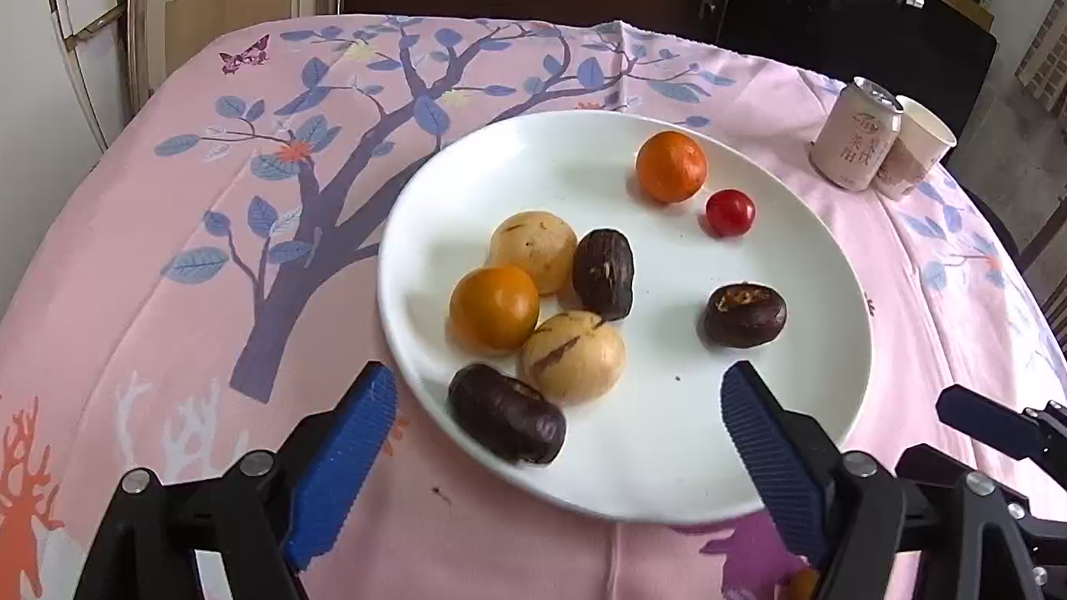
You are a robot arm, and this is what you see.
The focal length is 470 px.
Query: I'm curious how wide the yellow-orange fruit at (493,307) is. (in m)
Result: About 0.037 meters.
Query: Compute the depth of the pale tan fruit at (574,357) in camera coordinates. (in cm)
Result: About 17.5 centimeters.
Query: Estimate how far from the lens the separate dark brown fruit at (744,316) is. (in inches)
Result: About 8.4 inches.
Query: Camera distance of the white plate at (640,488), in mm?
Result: About 164 millimeters.
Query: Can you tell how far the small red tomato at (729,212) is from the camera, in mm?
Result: About 269 millimeters.
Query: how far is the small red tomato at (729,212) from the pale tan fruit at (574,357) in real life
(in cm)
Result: About 14.9 centimeters.
